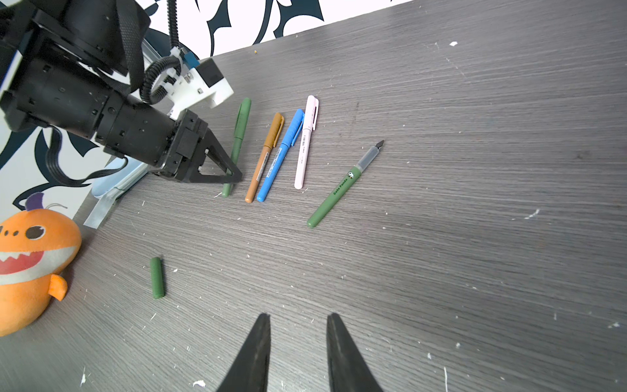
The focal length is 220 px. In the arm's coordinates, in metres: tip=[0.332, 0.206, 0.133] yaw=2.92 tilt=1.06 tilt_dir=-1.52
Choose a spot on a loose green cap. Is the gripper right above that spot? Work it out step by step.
Loose green cap: at (157, 278)
Spot straight below the gripper: (362, 330)
Offset right in the image: about -0.273 m
Offset up in the image: about 0.060 m
Image right, in the arm's axes = (cos(yaw), sin(yaw)) = (cos(2.92), sin(2.92)) = (-0.976, 0.220)
Image up, in the arm's axes = (-sin(yaw), cos(yaw)) = (-0.220, -0.976)
Move = offset right * image right + offset up * image up = -0.273 * (-0.976, 0.220) + 0.060 * (-0.220, -0.976) = (0.253, -0.119) m
Goal = tip + move = (0.332, 0.206) + (0.253, -0.119) = (0.585, 0.087) m
Distance to move = sqrt(0.253^2 + (-0.119)^2) = 0.280 m
Lined up (within 0.02 m)? 0.280 >= 0.02, so no
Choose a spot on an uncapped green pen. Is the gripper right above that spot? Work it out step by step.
Uncapped green pen: at (334, 195)
Spot straight below the gripper: (362, 330)
Offset right in the image: about -0.013 m
Offset up in the image: about 0.122 m
Image right, in the arm's axes = (cos(yaw), sin(yaw)) = (cos(2.92), sin(2.92)) = (-0.976, 0.220)
Image up, in the arm's axes = (-sin(yaw), cos(yaw)) = (-0.220, -0.976)
Move = offset right * image right + offset up * image up = -0.013 * (-0.976, 0.220) + 0.122 * (-0.220, -0.976) = (-0.014, -0.122) m
Goal = tip + move = (0.332, 0.206) + (-0.014, -0.122) = (0.318, 0.084) m
Distance to move = sqrt((-0.014)^2 + (-0.122)^2) = 0.123 m
Lined up (within 0.02 m)? 0.123 >= 0.02, so no
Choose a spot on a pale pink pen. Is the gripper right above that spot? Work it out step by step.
Pale pink pen: at (305, 142)
Spot straight below the gripper: (362, 330)
Offset right in the image: about -0.045 m
Offset up in the image: about 0.203 m
Image right, in the arm's axes = (cos(yaw), sin(yaw)) = (cos(2.92), sin(2.92)) = (-0.976, 0.220)
Image up, in the arm's axes = (-sin(yaw), cos(yaw)) = (-0.220, -0.976)
Move = offset right * image right + offset up * image up = -0.045 * (-0.976, 0.220) + 0.203 * (-0.220, -0.976) = (-0.001, -0.208) m
Goal = tip + move = (0.332, 0.206) + (-0.001, -0.208) = (0.331, -0.002) m
Distance to move = sqrt((-0.001)^2 + (-0.208)^2) = 0.208 m
Lined up (within 0.02 m)? 0.208 >= 0.02, so no
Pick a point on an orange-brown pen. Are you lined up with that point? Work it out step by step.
Orange-brown pen: at (265, 157)
Spot straight below the gripper: (362, 330)
Offset right in the image: about -0.110 m
Offset up in the image: about 0.202 m
Image right, in the arm's axes = (cos(yaw), sin(yaw)) = (cos(2.92), sin(2.92)) = (-0.976, 0.220)
Image up, in the arm's axes = (-sin(yaw), cos(yaw)) = (-0.220, -0.976)
Move = offset right * image right + offset up * image up = -0.110 * (-0.976, 0.220) + 0.202 * (-0.220, -0.976) = (0.063, -0.221) m
Goal = tip + move = (0.332, 0.206) + (0.063, -0.221) = (0.395, -0.015) m
Distance to move = sqrt(0.063^2 + (-0.221)^2) = 0.230 m
Lined up (within 0.02 m)? 0.230 >= 0.02, so no
